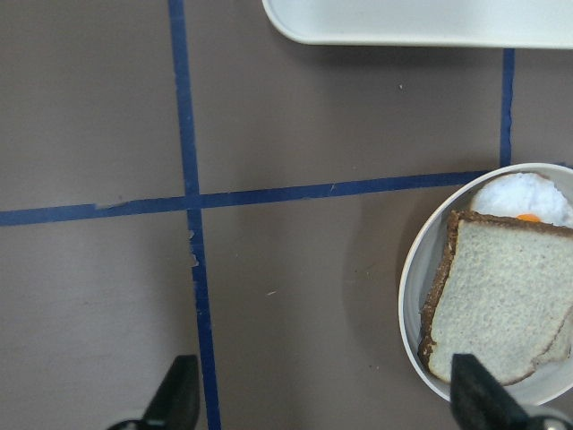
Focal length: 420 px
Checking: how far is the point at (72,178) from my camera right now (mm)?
277

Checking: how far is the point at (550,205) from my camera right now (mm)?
312

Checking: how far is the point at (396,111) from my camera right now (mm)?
306

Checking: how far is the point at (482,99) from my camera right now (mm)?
315

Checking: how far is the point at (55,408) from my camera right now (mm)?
300

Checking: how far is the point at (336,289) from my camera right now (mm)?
321

